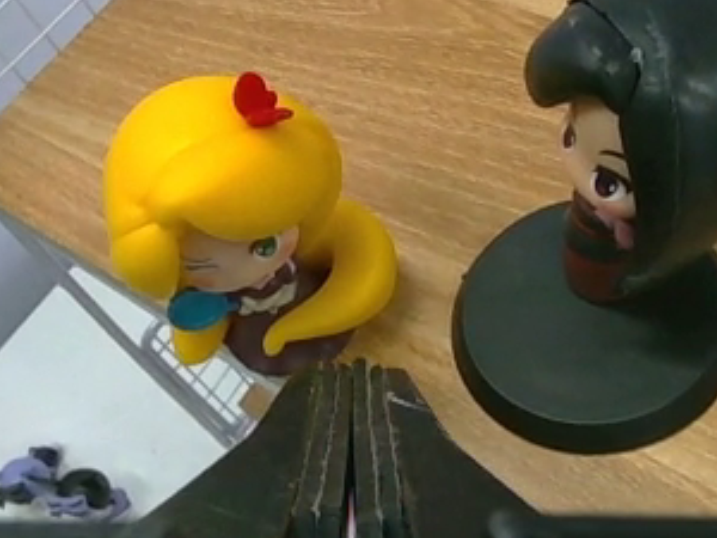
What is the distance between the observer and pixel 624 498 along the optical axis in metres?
0.138

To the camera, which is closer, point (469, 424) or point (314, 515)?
point (314, 515)

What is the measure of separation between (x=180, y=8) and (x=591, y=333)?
5.50 inches

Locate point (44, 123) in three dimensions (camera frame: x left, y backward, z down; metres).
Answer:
(0.076, -0.225, -0.035)

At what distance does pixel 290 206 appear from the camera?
12.9 centimetres

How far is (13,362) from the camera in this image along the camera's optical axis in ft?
2.420

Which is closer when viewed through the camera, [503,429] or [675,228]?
[675,228]

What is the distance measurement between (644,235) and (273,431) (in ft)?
0.187

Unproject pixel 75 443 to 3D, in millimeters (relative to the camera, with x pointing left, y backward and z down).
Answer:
(204, -680, 125)

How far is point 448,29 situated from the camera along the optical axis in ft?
0.662

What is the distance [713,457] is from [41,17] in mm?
185

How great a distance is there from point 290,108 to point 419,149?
5.8 centimetres

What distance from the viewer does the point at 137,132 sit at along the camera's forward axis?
132 millimetres

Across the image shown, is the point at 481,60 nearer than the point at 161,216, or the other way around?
the point at 161,216

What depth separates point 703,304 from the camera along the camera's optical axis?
14.6cm

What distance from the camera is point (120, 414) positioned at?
0.682 metres

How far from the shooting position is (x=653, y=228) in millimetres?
126
